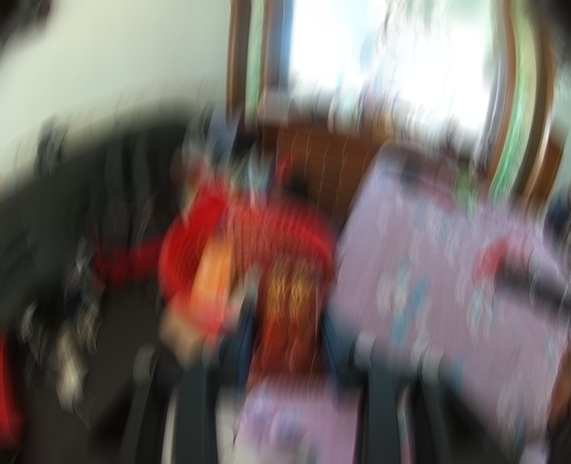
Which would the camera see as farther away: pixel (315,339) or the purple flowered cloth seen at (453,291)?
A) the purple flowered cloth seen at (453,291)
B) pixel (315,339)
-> A)
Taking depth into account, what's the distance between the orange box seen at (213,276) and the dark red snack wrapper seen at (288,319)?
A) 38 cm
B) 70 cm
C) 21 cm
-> C)
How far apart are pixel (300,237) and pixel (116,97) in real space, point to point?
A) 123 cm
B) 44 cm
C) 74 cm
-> A)
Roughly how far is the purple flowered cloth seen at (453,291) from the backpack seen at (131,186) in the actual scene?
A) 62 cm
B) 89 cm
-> B)
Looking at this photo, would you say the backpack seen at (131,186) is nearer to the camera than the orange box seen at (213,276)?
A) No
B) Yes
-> A)
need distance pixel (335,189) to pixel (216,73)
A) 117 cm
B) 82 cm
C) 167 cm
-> A)
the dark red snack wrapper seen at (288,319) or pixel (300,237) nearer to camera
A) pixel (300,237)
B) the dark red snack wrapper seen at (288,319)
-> B)
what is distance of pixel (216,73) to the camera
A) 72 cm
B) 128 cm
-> B)
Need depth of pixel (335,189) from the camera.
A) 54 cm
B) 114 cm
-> B)
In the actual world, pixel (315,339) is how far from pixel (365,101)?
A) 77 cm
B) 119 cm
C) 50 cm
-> B)
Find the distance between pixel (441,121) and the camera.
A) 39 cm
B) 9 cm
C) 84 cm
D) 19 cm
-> C)
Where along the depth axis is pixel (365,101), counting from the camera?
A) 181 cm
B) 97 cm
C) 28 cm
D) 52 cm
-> B)
